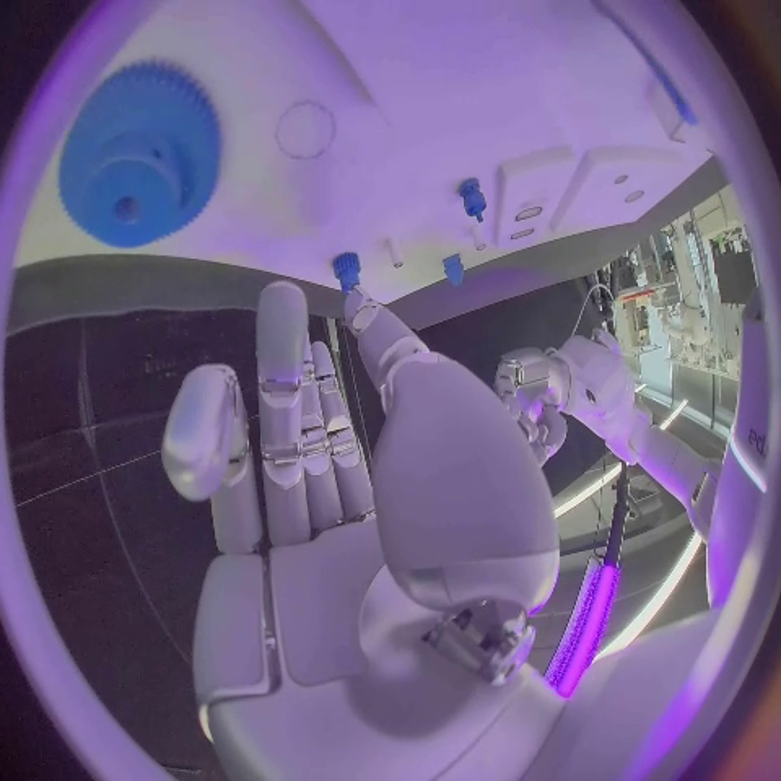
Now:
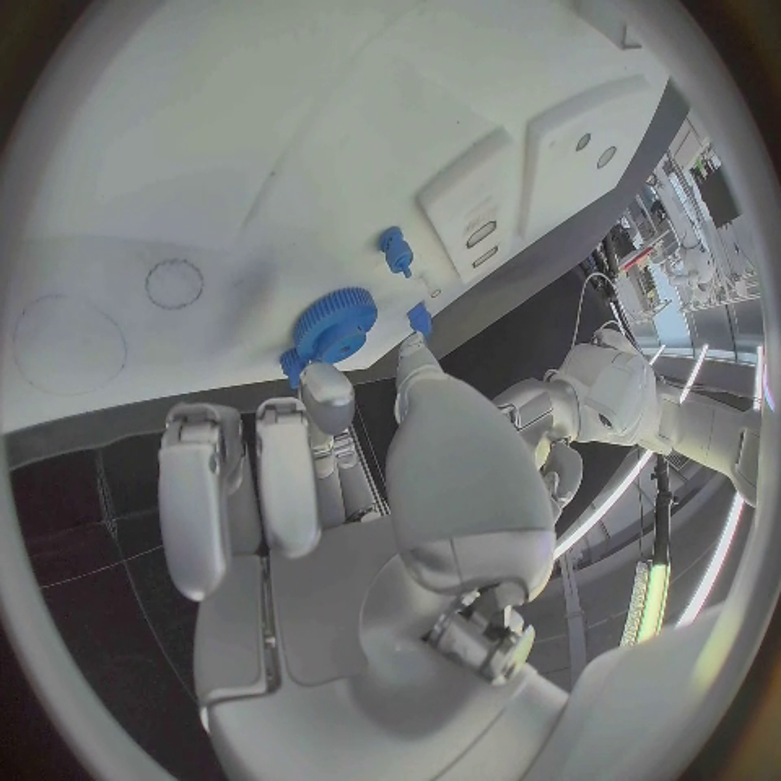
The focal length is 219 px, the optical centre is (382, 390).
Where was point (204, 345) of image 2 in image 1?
[286, 213]
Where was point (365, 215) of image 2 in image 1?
[464, 161]
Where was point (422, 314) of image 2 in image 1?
[455, 265]
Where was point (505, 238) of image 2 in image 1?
[541, 225]
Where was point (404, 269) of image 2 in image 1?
[477, 214]
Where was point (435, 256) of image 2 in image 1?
[488, 216]
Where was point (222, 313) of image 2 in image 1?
[324, 185]
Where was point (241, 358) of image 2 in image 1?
[305, 244]
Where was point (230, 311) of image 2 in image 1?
[330, 187]
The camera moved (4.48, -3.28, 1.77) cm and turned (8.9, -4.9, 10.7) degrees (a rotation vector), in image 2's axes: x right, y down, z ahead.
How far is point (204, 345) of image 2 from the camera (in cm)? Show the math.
In image 1: (286, 213)
Lens distortion: too large to triangulate
Depth ≈ 10.0 cm
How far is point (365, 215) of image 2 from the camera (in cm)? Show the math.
In image 1: (464, 161)
Lens distortion: too large to triangulate
Depth ≈ 9.0 cm
